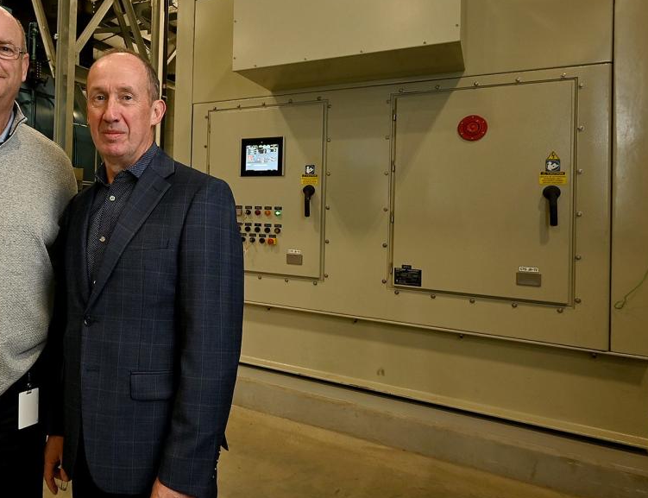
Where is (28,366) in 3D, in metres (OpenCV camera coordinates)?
(-0.69, 0.27, 1.02)

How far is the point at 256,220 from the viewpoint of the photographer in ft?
8.42

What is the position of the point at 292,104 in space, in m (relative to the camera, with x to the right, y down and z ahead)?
(-0.19, -0.81, 2.43)

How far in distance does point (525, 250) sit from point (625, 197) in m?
0.42

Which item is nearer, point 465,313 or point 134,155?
point 134,155

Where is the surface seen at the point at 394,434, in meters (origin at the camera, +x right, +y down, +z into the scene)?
(0.31, 0.85, 2.32)

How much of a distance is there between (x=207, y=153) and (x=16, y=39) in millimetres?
1709

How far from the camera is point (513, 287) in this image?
2.14m

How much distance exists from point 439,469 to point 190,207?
5.92ft

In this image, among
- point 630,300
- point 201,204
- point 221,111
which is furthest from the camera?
point 221,111

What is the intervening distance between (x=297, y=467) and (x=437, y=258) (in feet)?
3.70

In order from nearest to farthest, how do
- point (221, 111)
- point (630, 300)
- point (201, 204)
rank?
point (201, 204) < point (630, 300) < point (221, 111)

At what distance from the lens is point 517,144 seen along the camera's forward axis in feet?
6.83

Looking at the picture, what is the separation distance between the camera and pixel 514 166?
2096mm

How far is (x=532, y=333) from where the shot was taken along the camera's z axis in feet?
7.04

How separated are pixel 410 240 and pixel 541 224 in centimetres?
55

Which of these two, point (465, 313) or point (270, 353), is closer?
point (465, 313)

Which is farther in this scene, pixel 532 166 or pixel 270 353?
pixel 270 353

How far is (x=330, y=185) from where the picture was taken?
2.40m

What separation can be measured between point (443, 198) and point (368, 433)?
3.90 feet

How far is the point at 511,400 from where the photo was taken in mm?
2264

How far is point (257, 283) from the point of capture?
261 centimetres

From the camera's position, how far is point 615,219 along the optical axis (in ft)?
6.59
